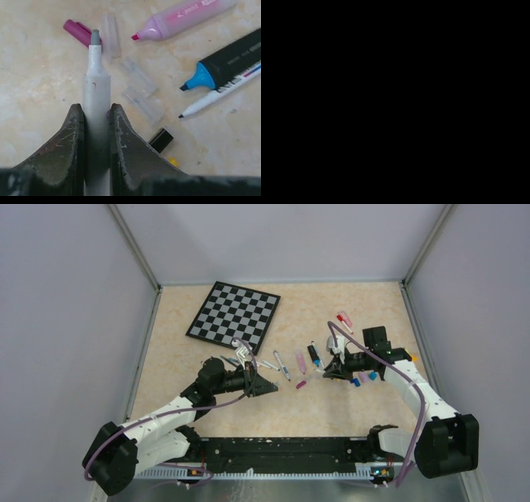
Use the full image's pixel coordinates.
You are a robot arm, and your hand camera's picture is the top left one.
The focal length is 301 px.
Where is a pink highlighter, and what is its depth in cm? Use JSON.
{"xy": [185, 13], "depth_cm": 26.9}
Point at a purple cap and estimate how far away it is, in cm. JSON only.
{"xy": [76, 30], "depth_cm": 27.3}
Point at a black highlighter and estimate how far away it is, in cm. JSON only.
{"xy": [234, 58], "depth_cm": 26.3}
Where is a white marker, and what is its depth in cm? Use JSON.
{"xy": [96, 73], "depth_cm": 13.0}
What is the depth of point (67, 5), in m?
0.287
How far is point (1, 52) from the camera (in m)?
0.281
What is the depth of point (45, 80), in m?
0.276
